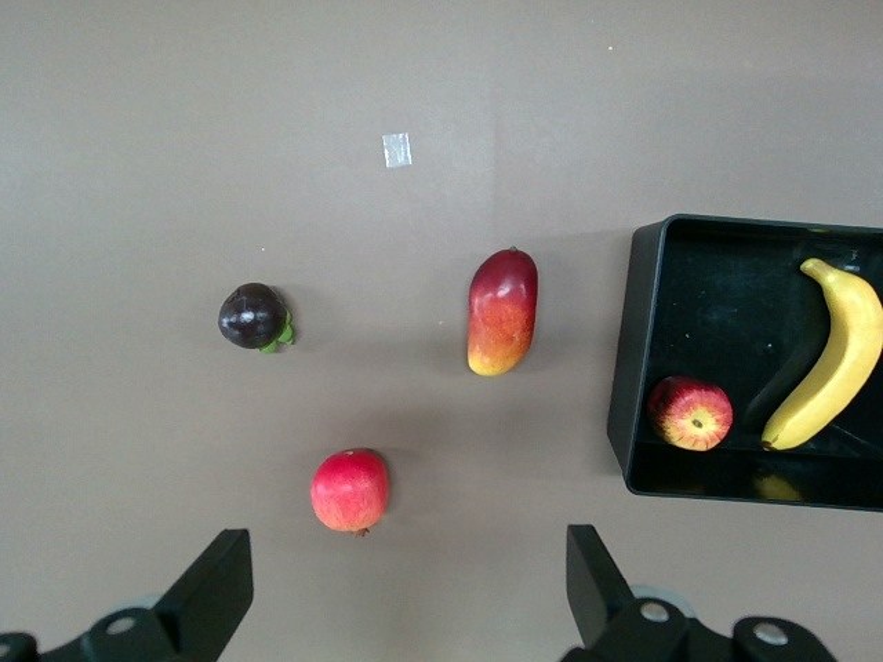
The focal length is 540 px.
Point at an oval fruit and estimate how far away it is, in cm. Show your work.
Pixel: (504, 282)
Edges: (501, 373), (504, 250)
Size in pixels = √((504 − 501)² + (373 − 250)²) = 123 px
True size ≈ 11.4 cm
Distance from the camera = focal length × true size / size in pixels = 540 × 11.4 / 123 = 50.0 cm
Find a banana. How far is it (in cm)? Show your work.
Pixel: (842, 371)
Edges: (811, 436), (849, 274)
Size in pixels = √((849 − 811)² + (436 − 274)²) = 166 px
True size ≈ 15.9 cm
Distance from the camera = focal length × true size / size in pixels = 540 × 15.9 / 166 = 51.7 cm
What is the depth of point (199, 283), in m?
0.534
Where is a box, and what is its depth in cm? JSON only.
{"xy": [722, 309], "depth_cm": 53.1}
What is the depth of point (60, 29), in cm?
48.9
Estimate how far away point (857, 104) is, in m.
0.490
